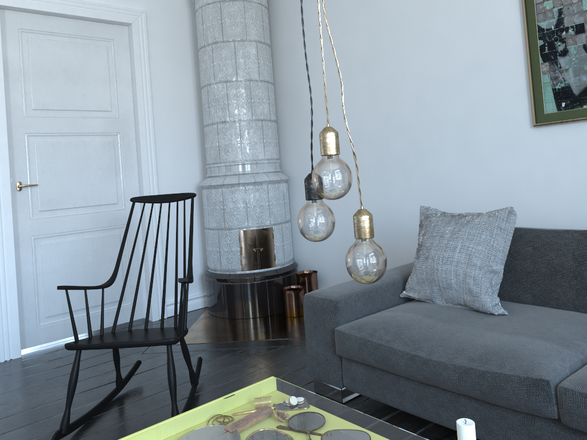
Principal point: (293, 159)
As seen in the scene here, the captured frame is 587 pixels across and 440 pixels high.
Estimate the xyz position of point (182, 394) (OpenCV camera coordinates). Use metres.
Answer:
(-0.56, 1.18, 2.54)

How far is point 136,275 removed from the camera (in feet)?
13.0

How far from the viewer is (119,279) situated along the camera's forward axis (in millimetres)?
3867

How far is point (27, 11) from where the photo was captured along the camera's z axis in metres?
3.56

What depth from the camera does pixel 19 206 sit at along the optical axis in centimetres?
346

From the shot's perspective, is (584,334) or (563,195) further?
(563,195)

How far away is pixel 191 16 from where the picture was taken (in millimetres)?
4387

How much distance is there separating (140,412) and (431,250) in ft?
5.18

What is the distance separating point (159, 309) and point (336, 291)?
6.87 ft

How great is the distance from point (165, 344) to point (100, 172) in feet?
6.61

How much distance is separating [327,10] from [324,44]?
258 millimetres

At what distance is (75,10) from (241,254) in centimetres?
218

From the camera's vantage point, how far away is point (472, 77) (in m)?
2.98

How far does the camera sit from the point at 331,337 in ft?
7.58

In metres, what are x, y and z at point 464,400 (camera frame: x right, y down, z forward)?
(0.61, 0.86, 1.81)

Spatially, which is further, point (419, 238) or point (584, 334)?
point (419, 238)

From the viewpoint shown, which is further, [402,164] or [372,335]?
[402,164]

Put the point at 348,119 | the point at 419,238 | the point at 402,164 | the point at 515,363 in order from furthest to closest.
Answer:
the point at 348,119
the point at 402,164
the point at 419,238
the point at 515,363

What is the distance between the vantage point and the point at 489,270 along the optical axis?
226 centimetres

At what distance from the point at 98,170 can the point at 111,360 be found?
1.40m

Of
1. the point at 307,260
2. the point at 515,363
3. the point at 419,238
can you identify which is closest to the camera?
the point at 515,363

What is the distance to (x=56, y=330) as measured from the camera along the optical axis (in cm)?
355

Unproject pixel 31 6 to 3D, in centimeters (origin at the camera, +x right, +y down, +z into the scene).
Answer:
(-183, -107, 352)
